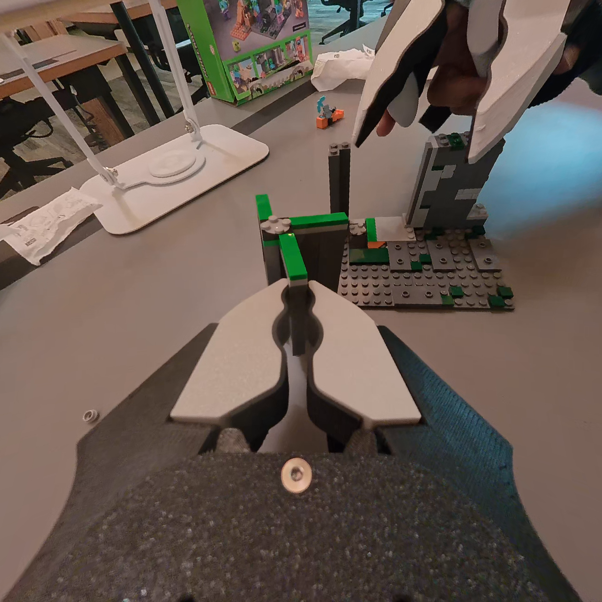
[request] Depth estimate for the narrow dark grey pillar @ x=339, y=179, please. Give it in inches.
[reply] 7.6 in
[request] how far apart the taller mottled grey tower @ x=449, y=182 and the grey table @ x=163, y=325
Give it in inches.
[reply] 9.7 in
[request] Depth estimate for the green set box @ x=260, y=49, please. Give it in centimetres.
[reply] 42.6 cm
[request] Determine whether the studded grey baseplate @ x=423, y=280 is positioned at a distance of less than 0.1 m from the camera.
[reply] No
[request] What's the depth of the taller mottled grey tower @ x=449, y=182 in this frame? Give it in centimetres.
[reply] 18.6 cm
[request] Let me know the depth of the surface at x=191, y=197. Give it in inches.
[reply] 11.8 in
